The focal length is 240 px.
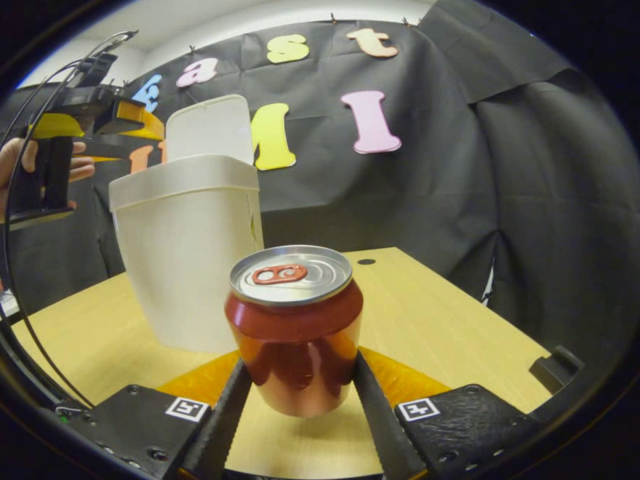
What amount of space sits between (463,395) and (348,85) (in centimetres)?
97.2

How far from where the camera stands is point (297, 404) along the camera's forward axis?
96mm

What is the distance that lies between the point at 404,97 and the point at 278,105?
0.471m

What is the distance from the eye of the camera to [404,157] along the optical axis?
0.710 meters

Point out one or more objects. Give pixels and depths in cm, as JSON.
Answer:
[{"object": "can", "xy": [294, 342], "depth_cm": 7.7}]

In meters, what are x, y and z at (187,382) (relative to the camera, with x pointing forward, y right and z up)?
(0.077, -0.063, -0.078)

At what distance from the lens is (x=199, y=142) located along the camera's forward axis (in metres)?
0.390

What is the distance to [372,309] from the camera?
1.224 ft

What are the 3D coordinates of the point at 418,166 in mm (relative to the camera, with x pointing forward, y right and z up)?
(711, 342, 290)

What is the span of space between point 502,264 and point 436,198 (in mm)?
409

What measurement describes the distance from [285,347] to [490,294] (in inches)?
41.27

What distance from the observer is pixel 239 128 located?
1.249 feet

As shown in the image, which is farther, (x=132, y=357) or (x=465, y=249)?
(x=465, y=249)

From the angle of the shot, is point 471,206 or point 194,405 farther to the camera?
point 471,206

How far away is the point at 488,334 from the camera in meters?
0.228

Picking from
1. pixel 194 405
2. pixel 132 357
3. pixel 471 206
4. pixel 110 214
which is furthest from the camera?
pixel 110 214

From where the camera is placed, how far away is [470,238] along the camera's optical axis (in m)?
0.735

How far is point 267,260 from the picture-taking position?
10.5 cm
